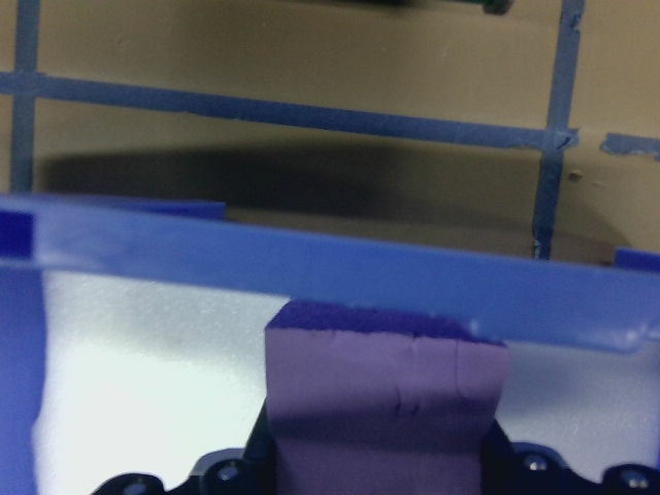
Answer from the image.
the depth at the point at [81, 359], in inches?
7.4 inches

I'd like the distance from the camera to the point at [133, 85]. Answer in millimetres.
210 millimetres

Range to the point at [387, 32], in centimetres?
20.8 centimetres

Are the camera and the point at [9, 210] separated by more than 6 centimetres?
yes

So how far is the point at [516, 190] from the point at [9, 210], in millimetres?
194 millimetres

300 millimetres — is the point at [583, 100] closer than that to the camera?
yes

